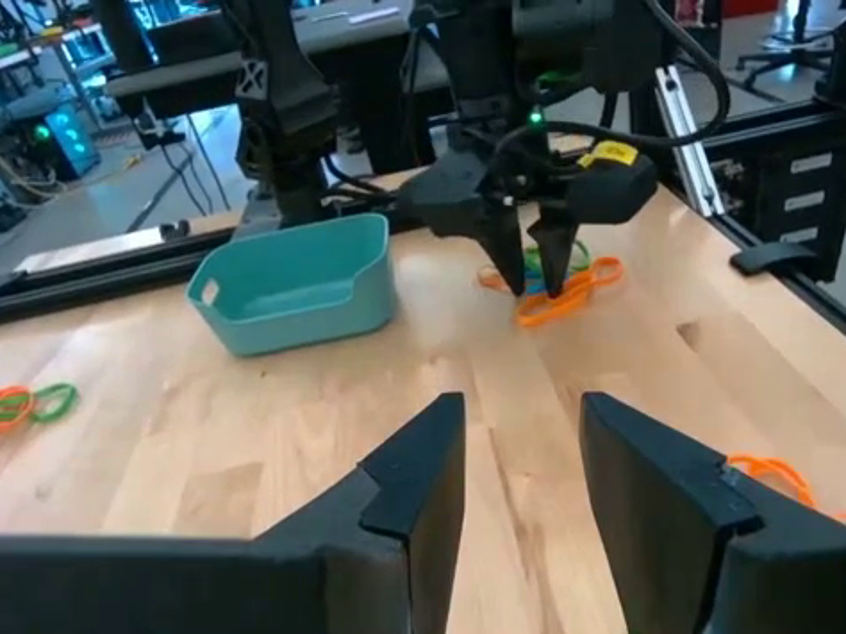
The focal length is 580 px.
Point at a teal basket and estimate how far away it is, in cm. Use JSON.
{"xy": [293, 288], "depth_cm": 50.9}
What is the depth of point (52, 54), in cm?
398.1
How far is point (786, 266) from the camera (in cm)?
42.4
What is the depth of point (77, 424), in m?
0.42
